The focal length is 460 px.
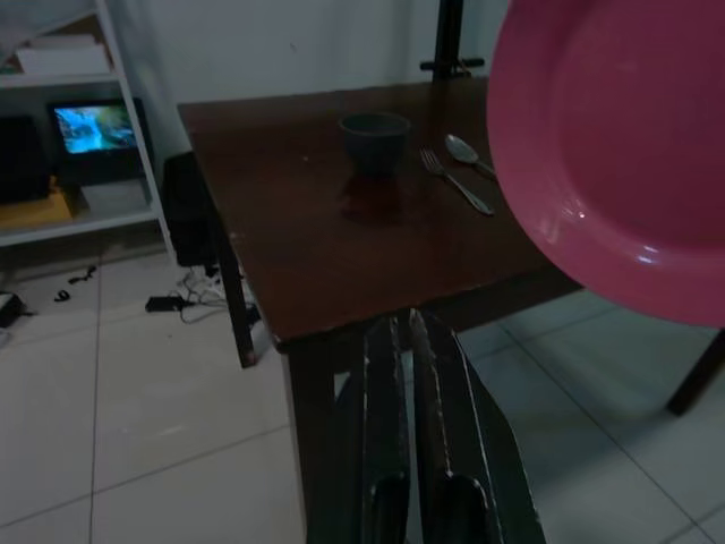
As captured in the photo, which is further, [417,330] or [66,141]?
[66,141]

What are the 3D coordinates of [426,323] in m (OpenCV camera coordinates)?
(0.012, 0.010, 0.093)

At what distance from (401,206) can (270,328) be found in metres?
0.226

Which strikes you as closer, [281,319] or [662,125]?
[662,125]

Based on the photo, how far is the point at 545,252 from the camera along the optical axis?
0.272 metres

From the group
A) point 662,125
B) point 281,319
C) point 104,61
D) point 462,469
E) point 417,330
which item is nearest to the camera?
point 462,469

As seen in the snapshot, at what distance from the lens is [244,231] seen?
0.492 metres

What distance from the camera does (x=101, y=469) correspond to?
0.945m

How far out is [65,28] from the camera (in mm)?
1175

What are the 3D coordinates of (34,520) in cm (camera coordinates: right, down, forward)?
(-62.5, 46.7, 87.1)

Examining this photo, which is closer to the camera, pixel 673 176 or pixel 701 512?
pixel 673 176

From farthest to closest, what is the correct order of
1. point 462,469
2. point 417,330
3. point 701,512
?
point 701,512, point 417,330, point 462,469

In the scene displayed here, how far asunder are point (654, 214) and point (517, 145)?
0.086 meters

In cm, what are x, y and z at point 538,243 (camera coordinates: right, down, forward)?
(10.2, -1.7, 27.6)

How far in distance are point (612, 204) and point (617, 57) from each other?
7.5 cm

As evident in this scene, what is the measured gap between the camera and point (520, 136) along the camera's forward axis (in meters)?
0.282

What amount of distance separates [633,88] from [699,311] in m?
0.113

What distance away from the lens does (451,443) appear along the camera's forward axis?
68 millimetres

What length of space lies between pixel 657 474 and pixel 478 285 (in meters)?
0.853

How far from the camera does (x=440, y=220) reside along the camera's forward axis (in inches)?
19.93

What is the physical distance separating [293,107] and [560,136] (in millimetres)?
670

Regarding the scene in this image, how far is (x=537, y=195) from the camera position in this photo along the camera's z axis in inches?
11.06

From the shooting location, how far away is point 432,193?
22.03 inches
